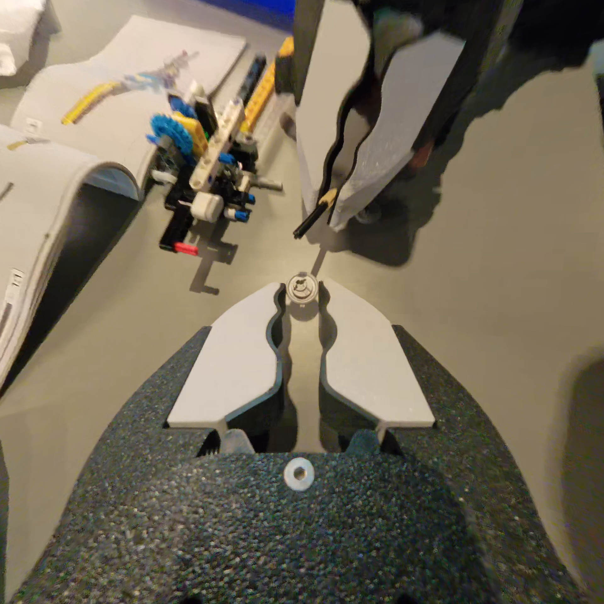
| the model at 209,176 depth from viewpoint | 149 millimeters. |
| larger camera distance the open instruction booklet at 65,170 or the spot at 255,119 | The spot at 255,119. |
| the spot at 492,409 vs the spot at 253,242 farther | The spot at 253,242. |
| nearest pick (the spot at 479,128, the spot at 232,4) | The spot at 479,128. |
